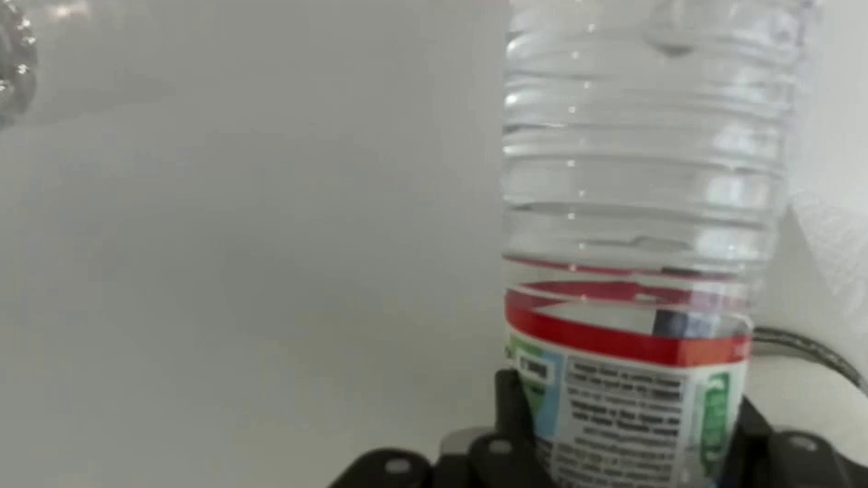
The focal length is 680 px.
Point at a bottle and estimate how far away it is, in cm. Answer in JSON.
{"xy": [653, 93], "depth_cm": 12.3}
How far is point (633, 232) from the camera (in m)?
0.13
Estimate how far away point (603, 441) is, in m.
0.13
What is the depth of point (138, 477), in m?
0.33
